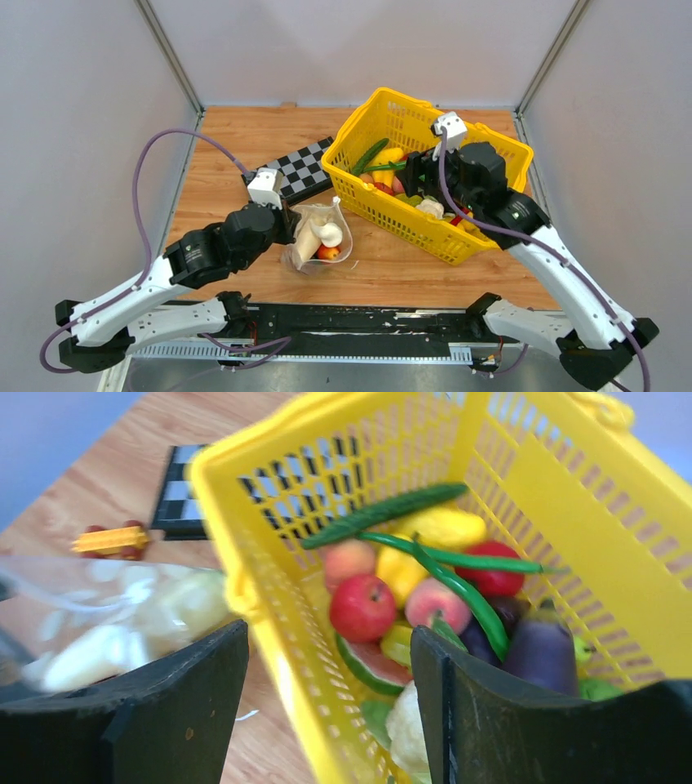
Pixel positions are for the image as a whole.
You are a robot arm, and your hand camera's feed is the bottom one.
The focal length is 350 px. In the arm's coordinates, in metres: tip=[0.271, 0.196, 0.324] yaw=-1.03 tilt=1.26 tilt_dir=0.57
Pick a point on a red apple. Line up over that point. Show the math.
Red apple: pixel (361, 605)
Going straight down, the gripper lands at: (362, 692)
Gap right in the picture ≈ 0.004 m
Gap up in the picture ≈ 0.080 m
Picture right, in the arm's axes = (cos(yaw), sin(yaw)) = (cos(-1.03), sin(-1.03)) = (0.515, -0.857)
Picture up, in the arm's axes = (-sin(yaw), cos(yaw)) = (0.857, 0.515)
Move = gap right × picture right + gap up × picture up = 0.004 × (0.515, -0.857) + 0.080 × (0.857, 0.515) = (0.071, 0.038) m
New position = tip + move = (0.271, 0.196) + (0.071, 0.038) = (0.342, 0.234) m
Length of the move = √(0.071² + 0.038²) = 0.081 m
Lined up already (within 0.02 m)? 0.081 ≥ 0.02, so no
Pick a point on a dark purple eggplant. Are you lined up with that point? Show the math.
Dark purple eggplant: pixel (543, 650)
Going straight down, the gripper lands at: (362, 692)
Gap right in the picture ≈ 0.171 m
Gap up in the picture ≈ 0.024 m
Picture right, in the arm's axes = (cos(yaw), sin(yaw)) = (cos(-1.03), sin(-1.03)) = (0.515, -0.857)
Picture up, in the arm's axes = (-sin(yaw), cos(yaw)) = (0.857, 0.515)
Move = gap right × picture right + gap up × picture up = 0.171 × (0.515, -0.857) + 0.024 × (0.857, 0.515) = (0.109, -0.134) m
New position = tip + move = (0.271, 0.196) + (0.109, -0.134) = (0.380, 0.062) m
Length of the move = √(0.109² + (-0.134)²) = 0.173 m
Lined up (within 0.02 m)? 0.173 ≥ 0.02, so no
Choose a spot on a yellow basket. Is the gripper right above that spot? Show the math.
Yellow basket: pixel (572, 515)
Going straight down, the gripper lands at: (362, 692)
Gap right in the picture ≈ 0.209 m
Gap up in the picture ≈ 0.145 m
Picture right, in the arm's axes = (cos(yaw), sin(yaw)) = (cos(-1.03), sin(-1.03)) = (0.515, -0.857)
Picture up, in the arm's axes = (-sin(yaw), cos(yaw)) = (0.857, 0.515)
Move = gap right × picture right + gap up × picture up = 0.209 × (0.515, -0.857) + 0.145 × (0.857, 0.515) = (0.232, -0.104) m
New position = tip + move = (0.271, 0.196) + (0.232, -0.104) = (0.503, 0.092) m
Length of the move = √(0.232² + (-0.104)²) = 0.254 m
Lined up (within 0.02 m)? 0.254 ≥ 0.02, so no
